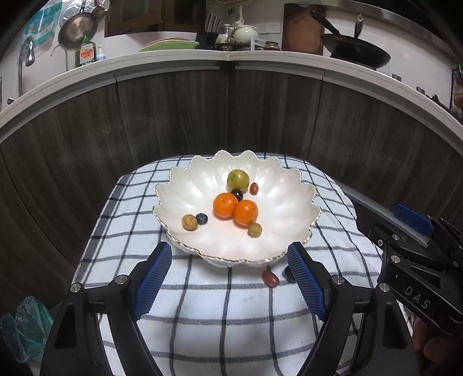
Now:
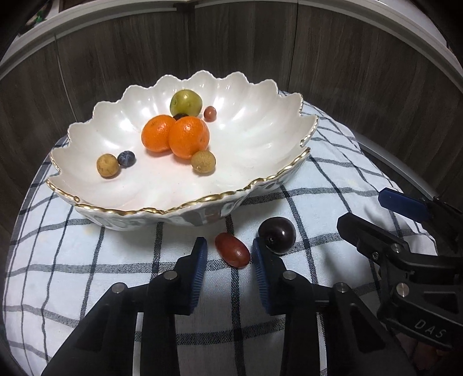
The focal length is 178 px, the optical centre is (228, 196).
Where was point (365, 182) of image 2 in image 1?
[350, 241]
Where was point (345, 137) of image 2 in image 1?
[345, 206]
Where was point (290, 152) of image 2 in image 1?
[303, 231]
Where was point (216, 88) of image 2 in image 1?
[259, 169]
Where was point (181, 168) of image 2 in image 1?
[240, 231]
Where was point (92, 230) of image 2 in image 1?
[181, 263]
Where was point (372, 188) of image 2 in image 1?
[354, 246]
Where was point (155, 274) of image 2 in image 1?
[229, 290]
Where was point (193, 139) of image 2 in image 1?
[250, 215]
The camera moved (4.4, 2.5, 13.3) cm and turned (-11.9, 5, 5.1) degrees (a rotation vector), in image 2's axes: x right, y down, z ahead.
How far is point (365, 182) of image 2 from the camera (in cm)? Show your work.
Same point in image 1: (350, 241)
Lens distortion: too large to triangulate
Depth ≈ 16.8 cm
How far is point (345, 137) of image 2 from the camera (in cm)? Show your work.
Same point in image 1: (345, 206)
Lens distortion: too large to triangulate
Depth ≈ 23.7 cm
